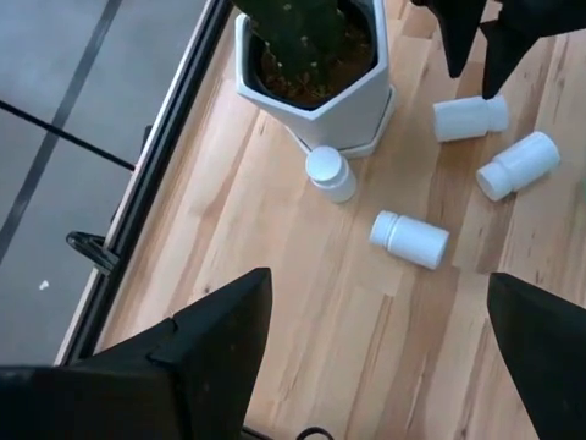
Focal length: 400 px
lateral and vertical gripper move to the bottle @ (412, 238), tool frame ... Right 1.9 inches and down 3.4 inches.
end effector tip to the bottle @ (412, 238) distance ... 10.7 inches.
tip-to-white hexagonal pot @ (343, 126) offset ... Left 0.7 inches, up 0.6 inches and forward 10.8 inches.
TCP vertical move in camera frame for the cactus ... Up.
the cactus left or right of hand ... Left.
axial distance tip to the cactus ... 8.4 inches.
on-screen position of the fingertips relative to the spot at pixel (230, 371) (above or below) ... Above.
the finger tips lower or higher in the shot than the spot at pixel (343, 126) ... Lower.
